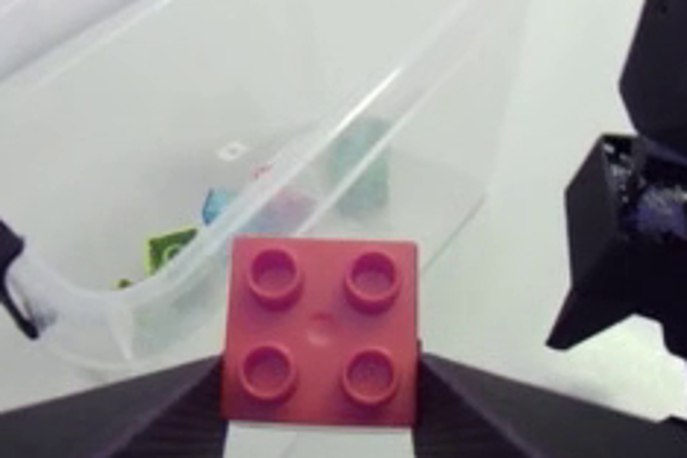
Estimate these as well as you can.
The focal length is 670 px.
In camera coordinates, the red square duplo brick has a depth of 10.4 centimeters.
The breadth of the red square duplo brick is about 3.0 centimeters.
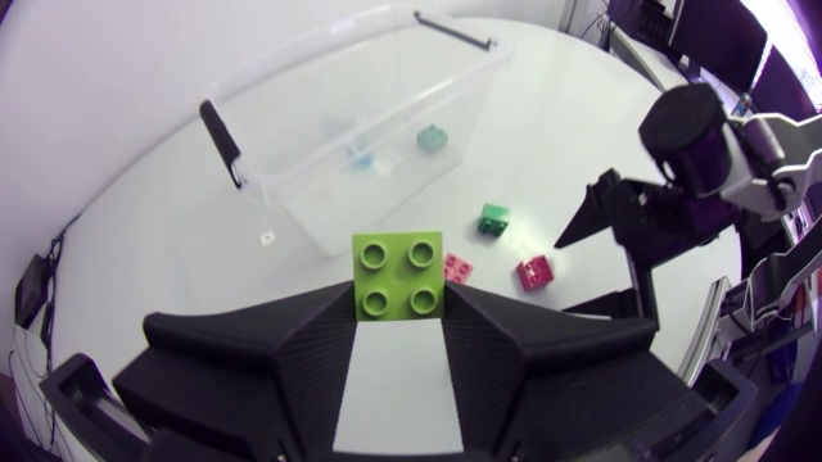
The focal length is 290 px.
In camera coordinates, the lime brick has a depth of 10.2 centimeters.
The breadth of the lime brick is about 3.2 centimeters.
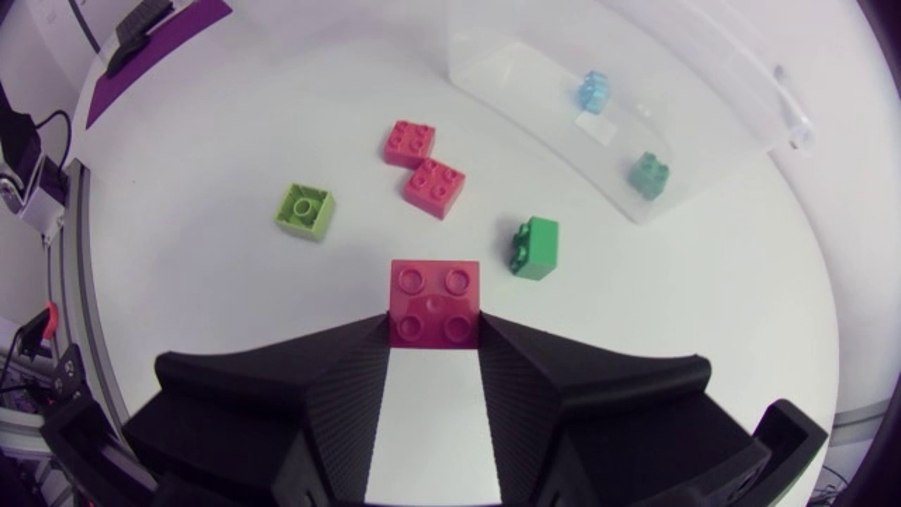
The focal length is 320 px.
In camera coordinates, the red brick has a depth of 10.4 centimeters.
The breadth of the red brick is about 3.0 centimeters.
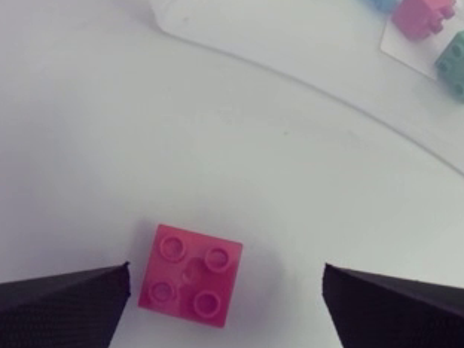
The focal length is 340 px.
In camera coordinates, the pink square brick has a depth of 11.5 centimeters.
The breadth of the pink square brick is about 3.2 centimeters.
